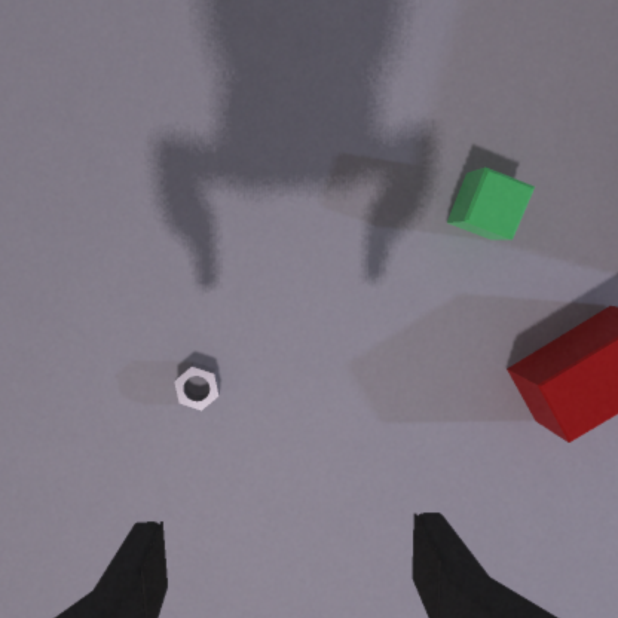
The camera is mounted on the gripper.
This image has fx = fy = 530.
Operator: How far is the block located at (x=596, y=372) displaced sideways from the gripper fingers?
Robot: right by 5.5 inches
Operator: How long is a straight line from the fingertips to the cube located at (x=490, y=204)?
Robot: 6.7 inches
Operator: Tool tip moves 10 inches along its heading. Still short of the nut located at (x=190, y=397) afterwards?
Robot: no
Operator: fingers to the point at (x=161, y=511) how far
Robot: 6.0 inches
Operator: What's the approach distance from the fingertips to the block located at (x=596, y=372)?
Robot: 3.9 inches
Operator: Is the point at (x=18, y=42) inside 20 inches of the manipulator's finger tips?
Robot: yes
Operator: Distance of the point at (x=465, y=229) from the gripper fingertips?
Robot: 6.9 inches
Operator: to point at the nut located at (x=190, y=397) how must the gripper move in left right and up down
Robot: left by 1.8 inches; up by 0.3 inches
